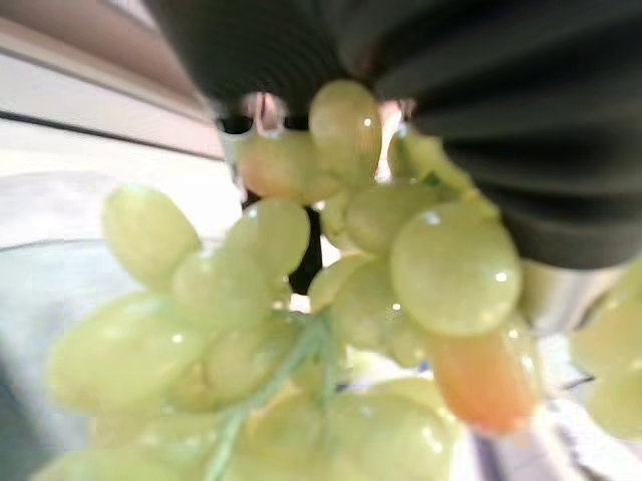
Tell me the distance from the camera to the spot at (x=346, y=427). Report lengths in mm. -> Approx. 63 mm
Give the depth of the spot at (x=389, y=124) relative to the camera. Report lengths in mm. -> Approx. 98 mm
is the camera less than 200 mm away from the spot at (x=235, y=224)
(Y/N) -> Y
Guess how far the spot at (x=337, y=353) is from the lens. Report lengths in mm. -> Approx. 70 mm
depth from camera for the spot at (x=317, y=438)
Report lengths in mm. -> Approx. 64 mm
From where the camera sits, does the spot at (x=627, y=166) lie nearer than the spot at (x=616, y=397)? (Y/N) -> Y
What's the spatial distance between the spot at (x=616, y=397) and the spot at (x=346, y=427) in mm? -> Approx. 71 mm
